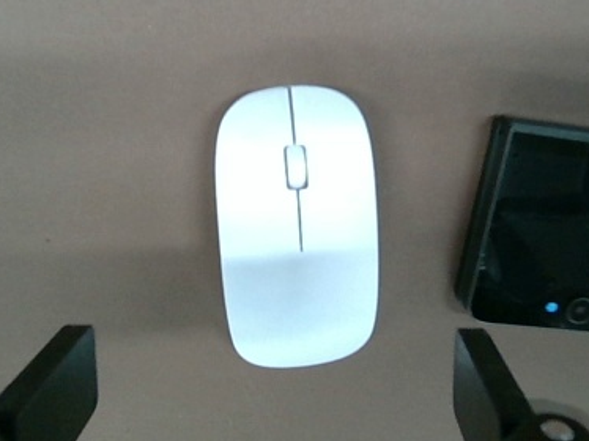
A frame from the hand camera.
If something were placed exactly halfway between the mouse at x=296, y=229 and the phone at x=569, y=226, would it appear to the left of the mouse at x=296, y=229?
No.
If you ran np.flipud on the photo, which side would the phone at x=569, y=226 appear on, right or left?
Right.
